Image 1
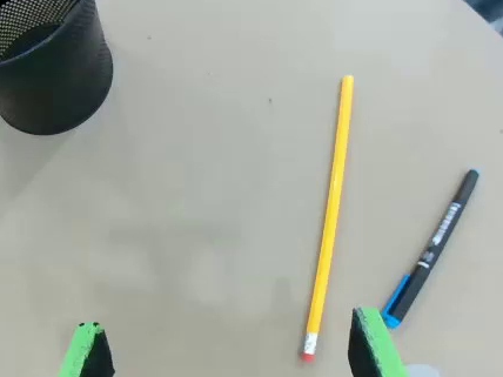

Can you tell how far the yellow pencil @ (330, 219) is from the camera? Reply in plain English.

Looks like 25.6 cm.

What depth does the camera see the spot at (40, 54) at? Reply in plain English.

Somewhere near 15.7 cm.

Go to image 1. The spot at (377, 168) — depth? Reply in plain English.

Estimated at 27.1 cm.

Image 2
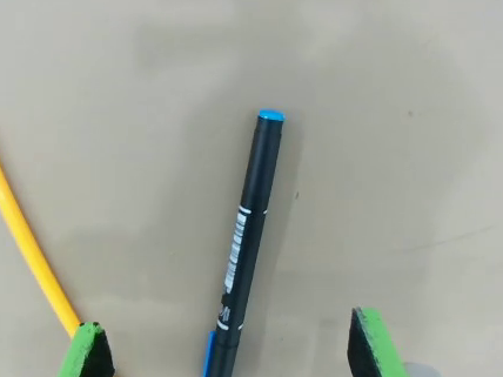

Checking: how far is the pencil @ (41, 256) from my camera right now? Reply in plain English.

It's 16.0 cm away.

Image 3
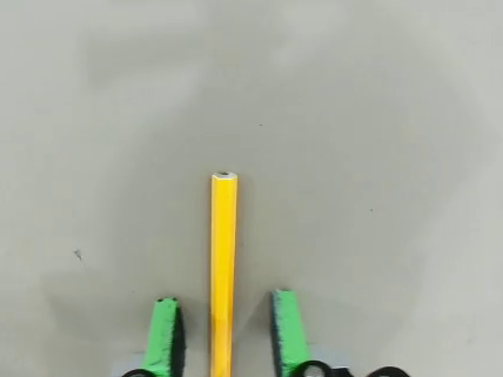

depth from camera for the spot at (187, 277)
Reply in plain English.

Somewhere near 13.8 cm.

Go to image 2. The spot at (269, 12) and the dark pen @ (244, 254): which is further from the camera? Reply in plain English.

the dark pen @ (244, 254)

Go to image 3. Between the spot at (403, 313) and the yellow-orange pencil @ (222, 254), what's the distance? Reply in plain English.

Approximately 7.5 cm.

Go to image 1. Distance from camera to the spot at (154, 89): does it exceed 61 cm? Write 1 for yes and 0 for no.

0

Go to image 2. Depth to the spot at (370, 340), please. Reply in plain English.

It's roughly 11.2 cm from the lens.

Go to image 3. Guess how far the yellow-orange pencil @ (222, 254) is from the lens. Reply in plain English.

About 13.1 cm.

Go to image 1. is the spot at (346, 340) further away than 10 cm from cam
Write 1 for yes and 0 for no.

1

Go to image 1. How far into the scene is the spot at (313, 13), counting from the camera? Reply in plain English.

It's about 28.4 cm away.

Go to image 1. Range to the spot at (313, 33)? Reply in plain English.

Close to 28.0 cm.

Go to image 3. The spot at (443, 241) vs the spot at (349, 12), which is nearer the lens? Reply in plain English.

The spot at (349, 12) sits closer.

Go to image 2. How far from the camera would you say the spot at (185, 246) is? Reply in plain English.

Its depth is about 16.1 cm.

